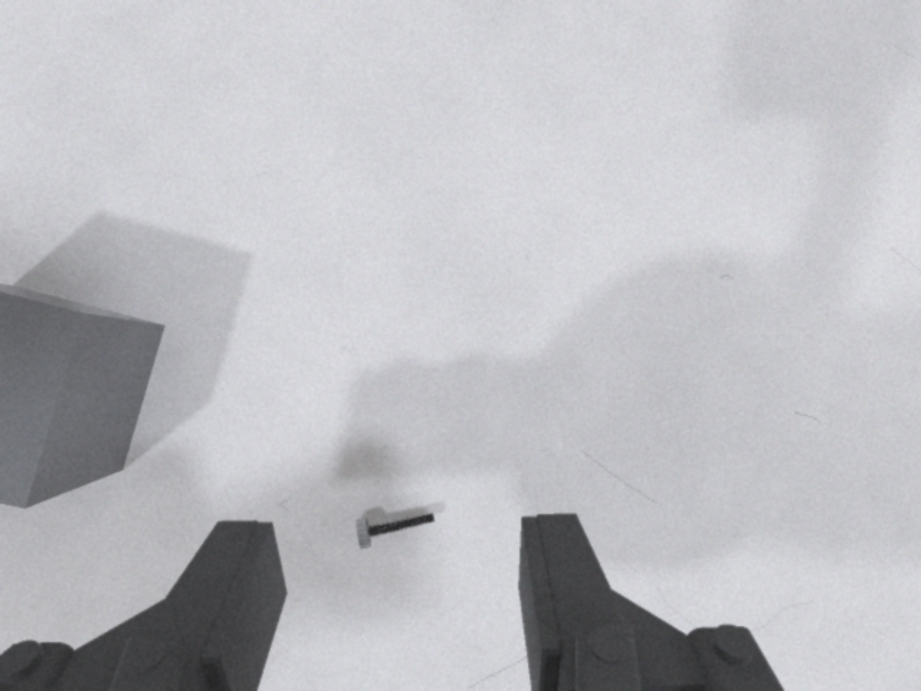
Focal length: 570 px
Q1. Give me the in-plane correction for aiming the gripper at the cube. Measure in m. A rough figure will do.
A1. left by 0.06 meters; up by 0.02 meters

Q2. need the TCP aimed at point [484, 308], camera frame up or down?
A2. up

Q3. L/R offset to point [849, 58] from the tips? Measure in m. A rough figure will do.
A3. right by 0.12 meters

